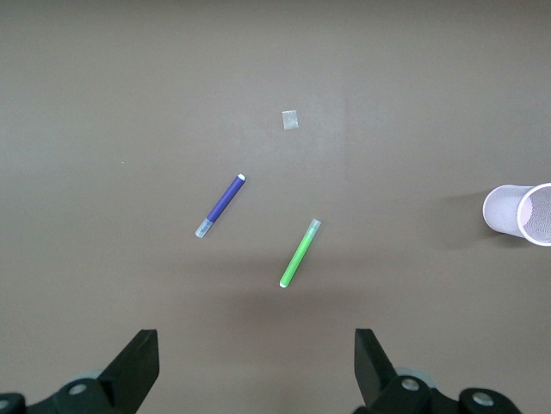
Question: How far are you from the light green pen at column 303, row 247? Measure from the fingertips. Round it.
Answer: approx. 0.41 m

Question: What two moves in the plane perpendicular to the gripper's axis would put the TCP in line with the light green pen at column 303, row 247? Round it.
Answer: right: 0.05 m / down: 0.04 m

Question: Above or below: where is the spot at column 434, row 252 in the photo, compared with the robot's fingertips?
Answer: above

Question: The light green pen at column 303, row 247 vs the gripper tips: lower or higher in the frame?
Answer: higher

